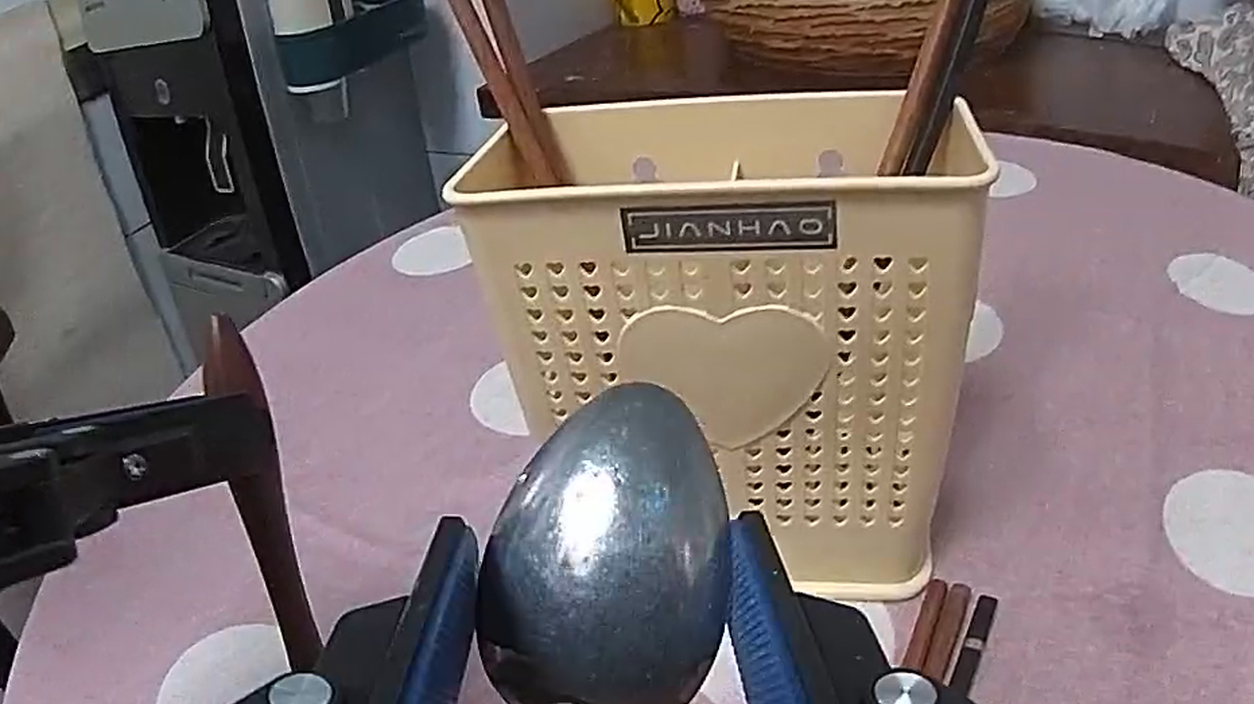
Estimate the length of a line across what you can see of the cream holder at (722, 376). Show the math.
Actual size ≈ 13.4 cm
Opposite edges: (478, 276), (964, 360)
Size in the image = √((964 − 478)² + (360 − 276)²) = 493 px
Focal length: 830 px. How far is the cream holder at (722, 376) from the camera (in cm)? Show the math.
Depth = focal length × actual size / size in the image = 830 × 13.4 / 493 = 22.6 cm
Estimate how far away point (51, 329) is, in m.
0.967
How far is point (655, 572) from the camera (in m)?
0.113
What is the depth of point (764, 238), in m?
0.199
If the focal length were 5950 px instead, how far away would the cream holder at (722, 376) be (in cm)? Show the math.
Depth = focal length × actual size / size in the image = 5950 × 13.4 / 493 = 161.7 cm
